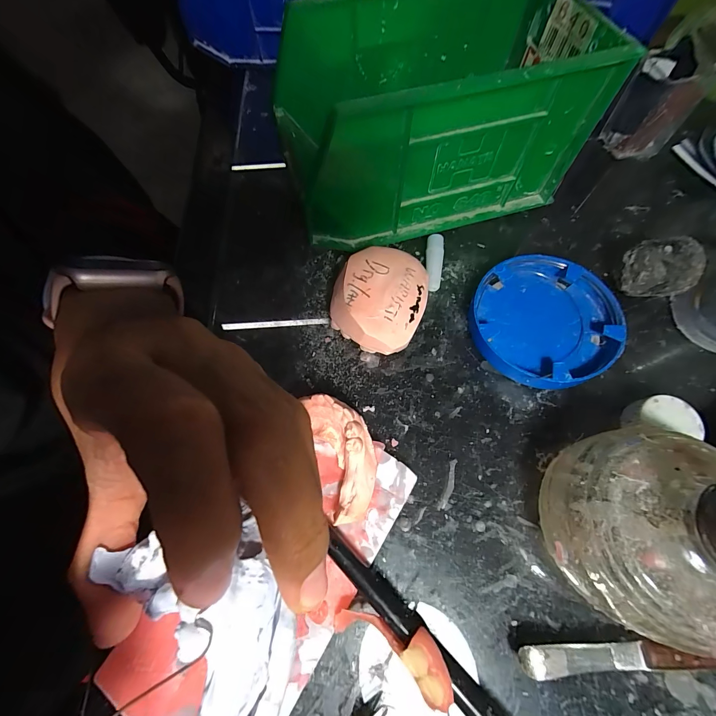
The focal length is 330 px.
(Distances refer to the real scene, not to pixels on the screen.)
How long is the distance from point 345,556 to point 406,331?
0.359ft

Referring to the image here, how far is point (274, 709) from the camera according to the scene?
0.069m

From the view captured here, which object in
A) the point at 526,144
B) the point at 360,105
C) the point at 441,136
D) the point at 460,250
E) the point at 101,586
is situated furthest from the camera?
the point at 460,250

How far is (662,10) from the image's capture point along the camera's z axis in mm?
208

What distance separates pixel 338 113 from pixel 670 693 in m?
0.274

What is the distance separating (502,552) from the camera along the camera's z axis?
152 millimetres

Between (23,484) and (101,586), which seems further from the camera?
(23,484)

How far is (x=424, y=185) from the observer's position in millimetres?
190

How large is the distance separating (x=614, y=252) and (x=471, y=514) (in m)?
0.192

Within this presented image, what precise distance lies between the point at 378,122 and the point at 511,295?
0.398 feet

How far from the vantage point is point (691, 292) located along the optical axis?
18.7cm

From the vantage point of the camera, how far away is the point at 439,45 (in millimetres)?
200

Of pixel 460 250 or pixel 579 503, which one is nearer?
pixel 579 503

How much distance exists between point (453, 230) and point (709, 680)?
24.4 centimetres

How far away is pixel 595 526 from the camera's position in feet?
0.394

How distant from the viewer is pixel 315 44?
0.188 meters

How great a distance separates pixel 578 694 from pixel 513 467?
88mm

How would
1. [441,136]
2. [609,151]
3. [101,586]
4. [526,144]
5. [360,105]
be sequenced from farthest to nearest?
[609,151] → [526,144] → [441,136] → [360,105] → [101,586]

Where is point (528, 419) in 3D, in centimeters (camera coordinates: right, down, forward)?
(9.1, 3.2, 17.5)

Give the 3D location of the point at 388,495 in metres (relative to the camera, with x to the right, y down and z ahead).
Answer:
(0.015, 0.067, 0.160)

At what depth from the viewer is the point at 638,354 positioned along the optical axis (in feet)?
0.610

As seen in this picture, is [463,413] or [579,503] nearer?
[579,503]

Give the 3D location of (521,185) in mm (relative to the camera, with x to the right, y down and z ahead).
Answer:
(105, -111, 212)
